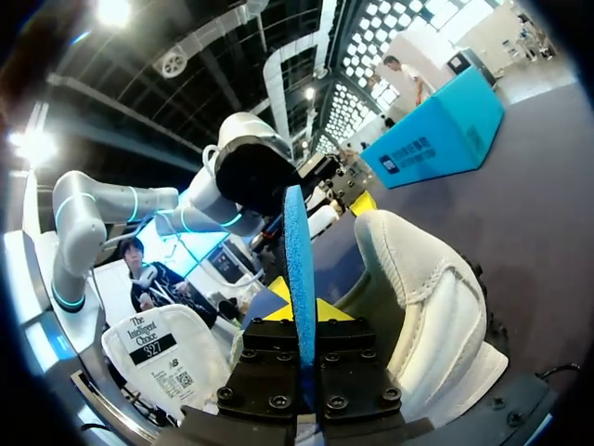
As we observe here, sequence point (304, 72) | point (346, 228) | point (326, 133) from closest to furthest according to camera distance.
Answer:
point (346, 228) < point (304, 72) < point (326, 133)

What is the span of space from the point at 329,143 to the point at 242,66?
4.597 metres

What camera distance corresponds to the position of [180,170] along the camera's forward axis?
16.638ft

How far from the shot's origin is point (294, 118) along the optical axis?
7206 mm

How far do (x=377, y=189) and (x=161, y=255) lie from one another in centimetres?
185.3

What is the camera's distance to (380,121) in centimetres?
612.8

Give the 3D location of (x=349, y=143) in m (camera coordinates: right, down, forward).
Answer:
(1.476, -3.189, 6.772)

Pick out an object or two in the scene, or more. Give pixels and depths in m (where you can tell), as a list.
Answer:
- insole [298,251]
- shoe [422,288]: 0.060 m

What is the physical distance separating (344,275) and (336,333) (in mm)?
280

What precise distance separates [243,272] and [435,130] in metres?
4.645

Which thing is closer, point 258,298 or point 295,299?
point 295,299

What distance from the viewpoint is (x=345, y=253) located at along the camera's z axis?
435mm

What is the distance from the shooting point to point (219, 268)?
424.2cm

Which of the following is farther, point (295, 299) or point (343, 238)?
point (343, 238)

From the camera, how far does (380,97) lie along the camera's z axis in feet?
18.530

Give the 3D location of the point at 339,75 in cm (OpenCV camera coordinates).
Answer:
(117.3, -616.0, 607.1)

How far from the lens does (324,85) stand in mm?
6357

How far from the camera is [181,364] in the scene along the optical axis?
0.273 ft
